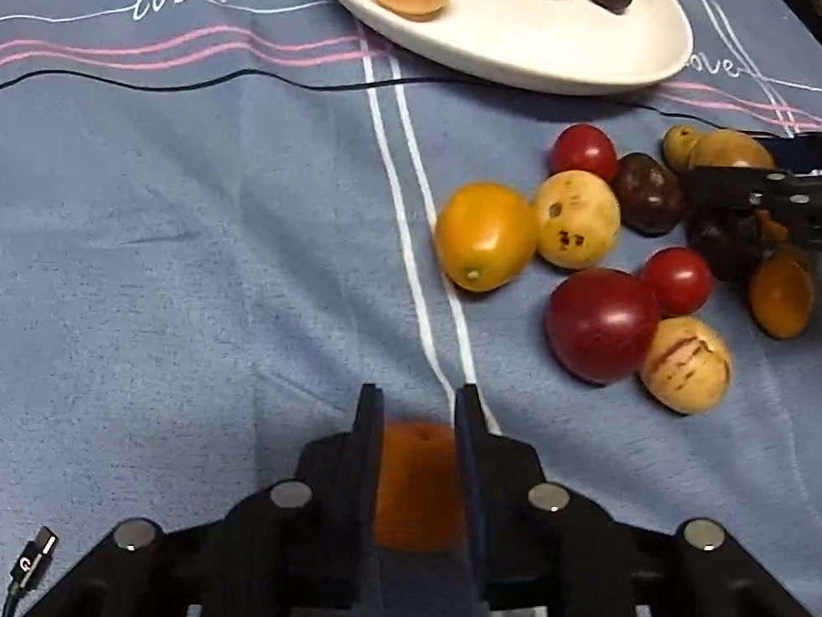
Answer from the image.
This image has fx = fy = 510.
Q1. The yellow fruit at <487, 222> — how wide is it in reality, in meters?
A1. About 0.037 m, judging by the image.

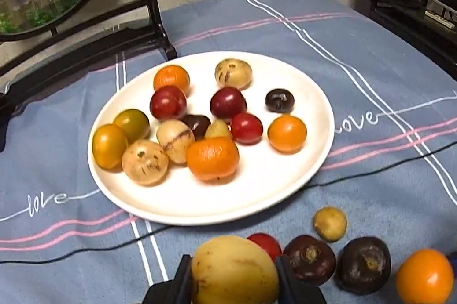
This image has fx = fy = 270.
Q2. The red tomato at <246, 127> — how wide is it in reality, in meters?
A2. About 0.031 m, judging by the image.

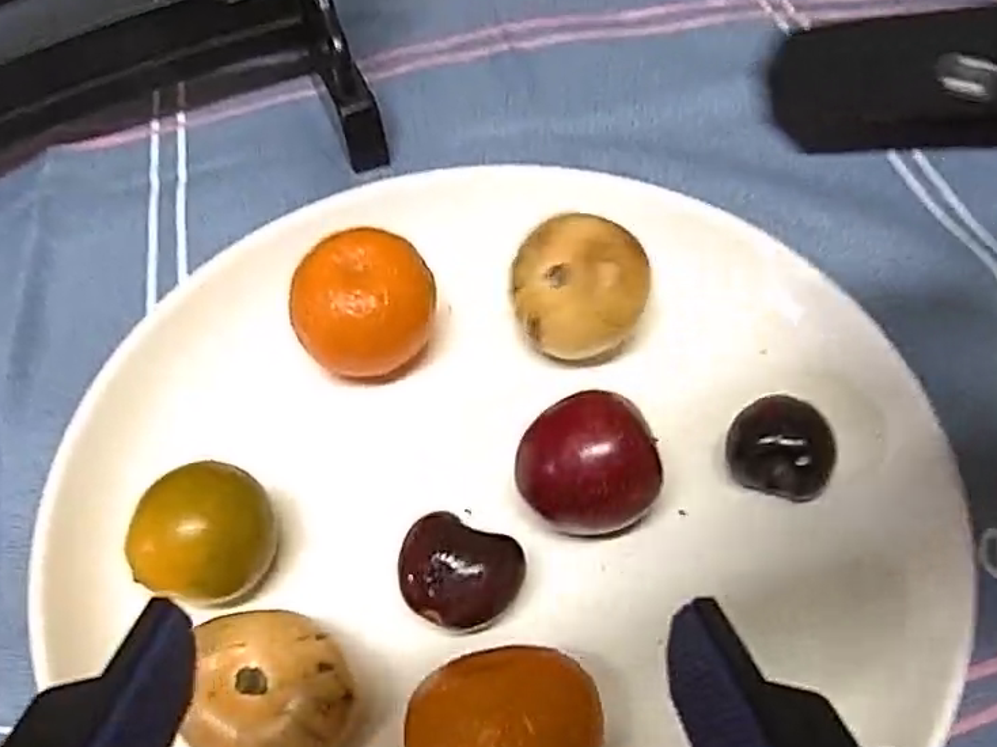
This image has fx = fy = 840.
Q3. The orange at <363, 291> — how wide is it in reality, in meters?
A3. About 0.044 m, judging by the image.

